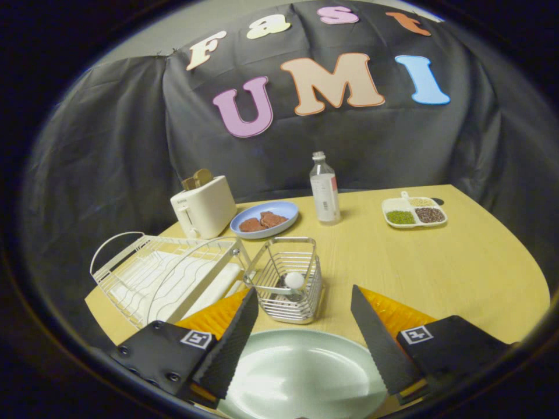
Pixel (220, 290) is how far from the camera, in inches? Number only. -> 11.4
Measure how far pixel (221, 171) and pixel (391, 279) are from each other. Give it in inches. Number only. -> 34.9
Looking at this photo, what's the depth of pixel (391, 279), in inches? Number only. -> 9.6
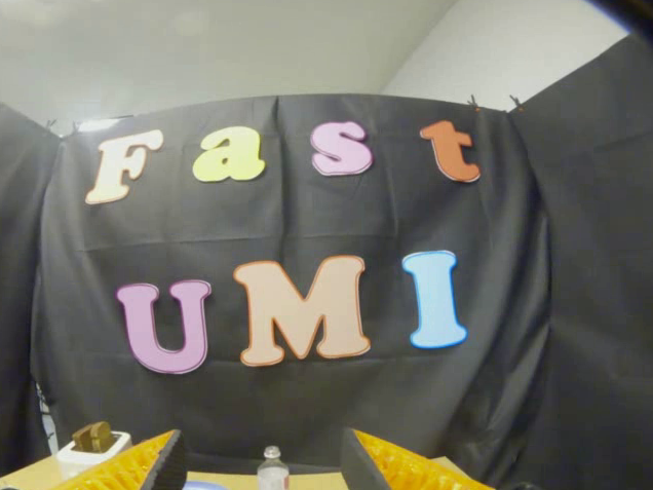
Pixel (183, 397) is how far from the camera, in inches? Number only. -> 30.9
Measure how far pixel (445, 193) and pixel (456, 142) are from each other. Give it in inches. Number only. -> 10.8
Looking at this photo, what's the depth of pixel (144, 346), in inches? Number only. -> 32.5
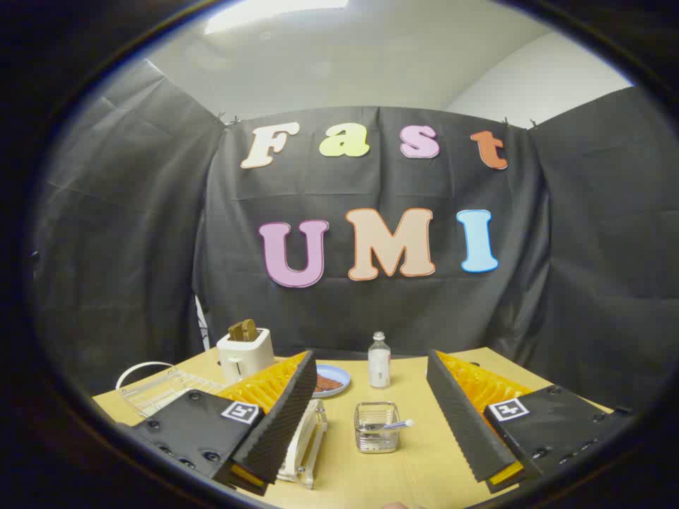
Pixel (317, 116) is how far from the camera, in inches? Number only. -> 41.3
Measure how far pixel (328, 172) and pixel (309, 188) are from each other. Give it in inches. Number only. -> 4.8
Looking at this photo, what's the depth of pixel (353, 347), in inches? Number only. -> 34.4
